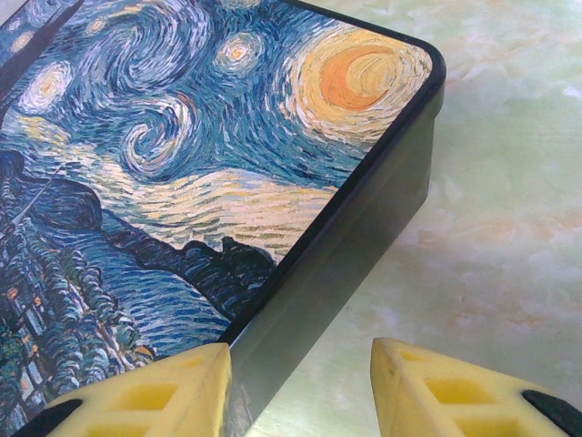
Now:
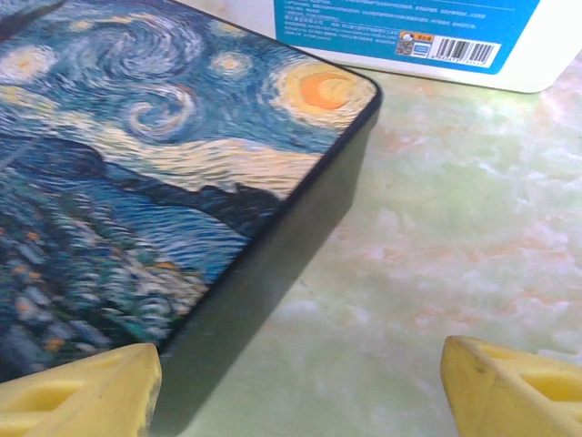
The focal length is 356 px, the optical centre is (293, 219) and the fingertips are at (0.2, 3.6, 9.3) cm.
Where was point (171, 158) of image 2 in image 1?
[161, 202]
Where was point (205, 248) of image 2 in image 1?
[182, 331]
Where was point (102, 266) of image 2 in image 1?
[88, 344]
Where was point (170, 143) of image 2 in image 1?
[162, 180]
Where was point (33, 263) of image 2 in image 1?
[35, 333]
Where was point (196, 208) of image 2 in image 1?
[179, 273]
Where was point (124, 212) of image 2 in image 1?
[111, 276]
